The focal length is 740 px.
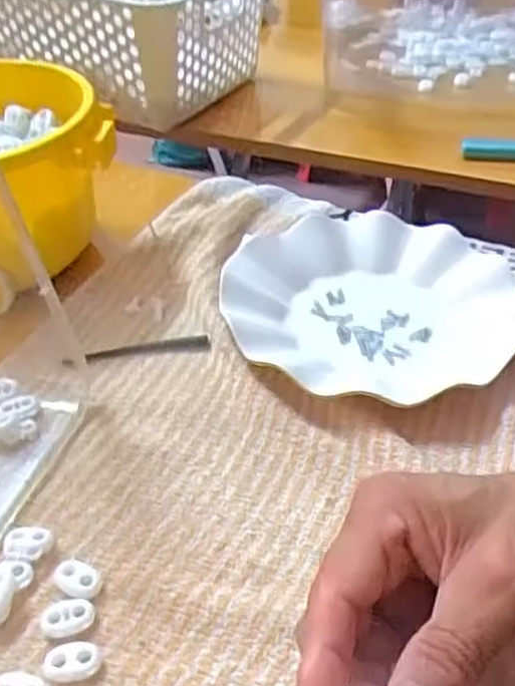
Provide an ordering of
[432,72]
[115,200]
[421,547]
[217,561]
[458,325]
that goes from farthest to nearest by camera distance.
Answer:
[432,72], [115,200], [458,325], [217,561], [421,547]

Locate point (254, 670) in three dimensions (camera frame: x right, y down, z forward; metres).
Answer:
(-0.001, 0.135, 0.293)

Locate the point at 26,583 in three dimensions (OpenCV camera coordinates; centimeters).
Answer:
(-10.3, 10.7, 32.3)

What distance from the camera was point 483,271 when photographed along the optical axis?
0.490 m

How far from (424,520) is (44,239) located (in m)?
0.325

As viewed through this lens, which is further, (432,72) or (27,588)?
(432,72)

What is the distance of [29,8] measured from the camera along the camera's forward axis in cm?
67.5

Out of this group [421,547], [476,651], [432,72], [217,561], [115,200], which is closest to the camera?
[476,651]

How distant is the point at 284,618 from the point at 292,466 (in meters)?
0.086

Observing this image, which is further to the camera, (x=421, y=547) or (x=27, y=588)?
(x=27, y=588)

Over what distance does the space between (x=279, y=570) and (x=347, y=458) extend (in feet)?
0.247

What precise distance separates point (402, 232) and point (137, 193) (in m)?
0.249

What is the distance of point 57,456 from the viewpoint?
1.259 ft

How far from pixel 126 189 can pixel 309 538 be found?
1.330 ft

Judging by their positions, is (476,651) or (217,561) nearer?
(476,651)

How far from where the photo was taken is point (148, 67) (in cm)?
65.0

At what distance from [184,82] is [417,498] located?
52.2cm

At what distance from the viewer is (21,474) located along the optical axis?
37.2 cm

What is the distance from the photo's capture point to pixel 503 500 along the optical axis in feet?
0.834

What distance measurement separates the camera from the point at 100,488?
1.210 ft

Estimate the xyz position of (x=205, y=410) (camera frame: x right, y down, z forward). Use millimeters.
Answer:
(-29, 38, 408)

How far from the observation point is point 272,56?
95.8 centimetres

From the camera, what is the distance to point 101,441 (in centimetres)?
39.2
